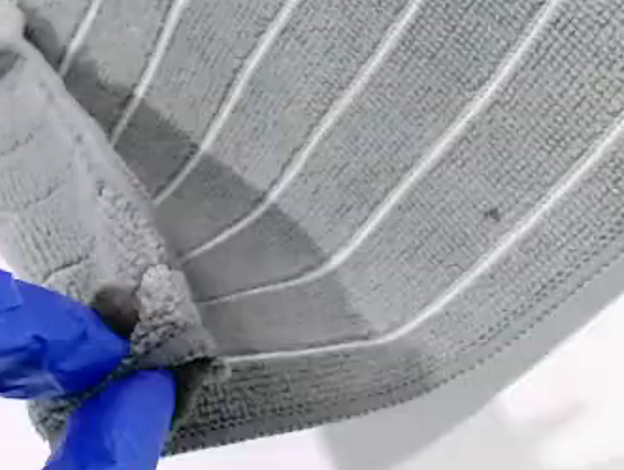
Where in the image can you see the towel? If it isn't there, say 'absent'. Answer: 370,112
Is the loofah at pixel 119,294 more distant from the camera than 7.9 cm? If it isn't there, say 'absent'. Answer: absent
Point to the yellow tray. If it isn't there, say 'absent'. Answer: absent
